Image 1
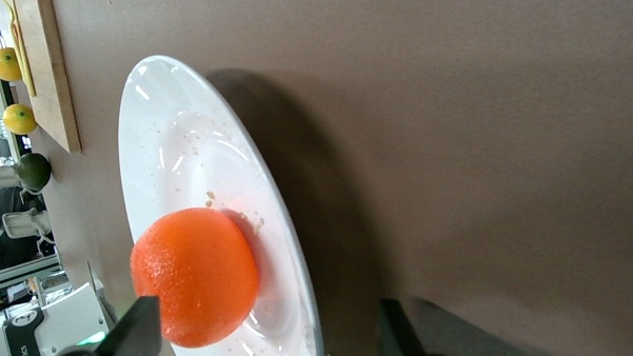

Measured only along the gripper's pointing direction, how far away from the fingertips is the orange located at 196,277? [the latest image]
1.5 inches.
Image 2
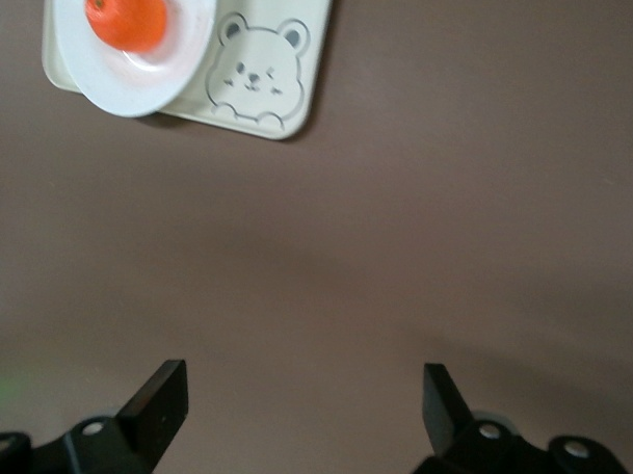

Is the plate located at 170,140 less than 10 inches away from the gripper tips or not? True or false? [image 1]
True.
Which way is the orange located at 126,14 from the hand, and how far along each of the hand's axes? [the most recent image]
Left: 7.4 inches / up: 9.4 inches / forward: 9.9 inches.
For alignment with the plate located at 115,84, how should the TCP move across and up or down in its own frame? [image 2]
Left: 9.4 inches / up: 7.4 inches.
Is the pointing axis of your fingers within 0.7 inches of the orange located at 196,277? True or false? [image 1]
False.
